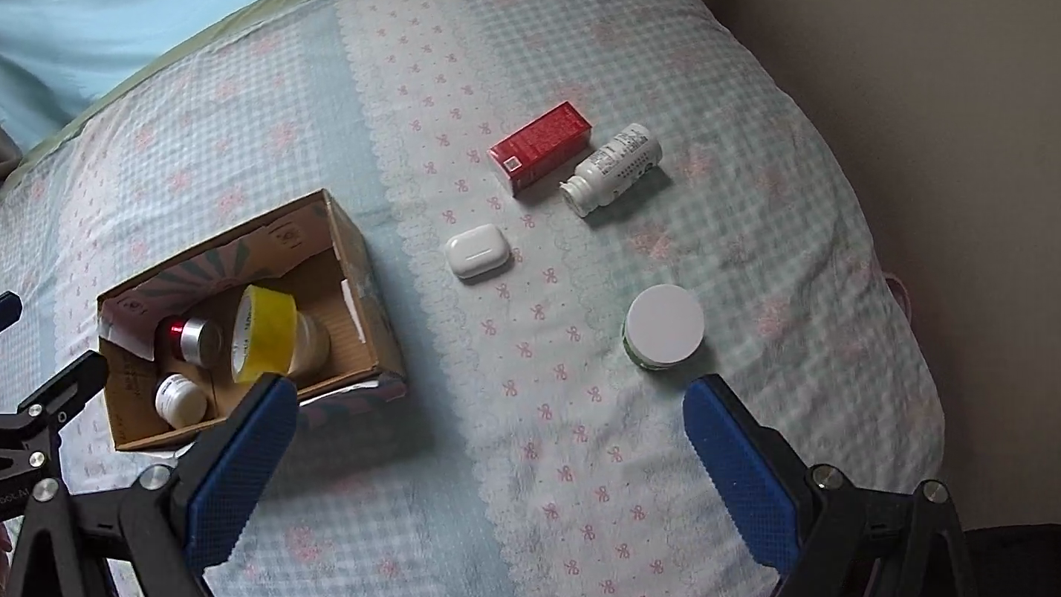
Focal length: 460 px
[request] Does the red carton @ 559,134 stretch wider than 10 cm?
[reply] No.
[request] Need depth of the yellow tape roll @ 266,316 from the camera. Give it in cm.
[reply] 36.5
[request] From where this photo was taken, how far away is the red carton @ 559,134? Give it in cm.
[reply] 44.6
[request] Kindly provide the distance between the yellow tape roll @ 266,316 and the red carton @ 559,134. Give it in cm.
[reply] 32.9
